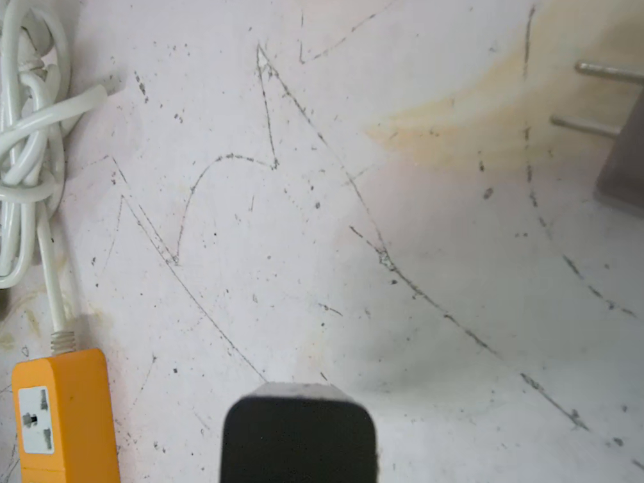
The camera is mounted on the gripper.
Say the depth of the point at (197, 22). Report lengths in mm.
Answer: Close to 211 millimetres.
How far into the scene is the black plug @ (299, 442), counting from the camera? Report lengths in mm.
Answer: Close to 77 millimetres.
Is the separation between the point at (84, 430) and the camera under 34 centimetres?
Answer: Yes.
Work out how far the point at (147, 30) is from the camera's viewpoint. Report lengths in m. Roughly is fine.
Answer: That's 0.23 metres.
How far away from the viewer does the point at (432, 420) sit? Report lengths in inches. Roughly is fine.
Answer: The point at (432, 420) sits about 6 inches away.
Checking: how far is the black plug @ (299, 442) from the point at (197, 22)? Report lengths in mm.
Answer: approx 195 millimetres
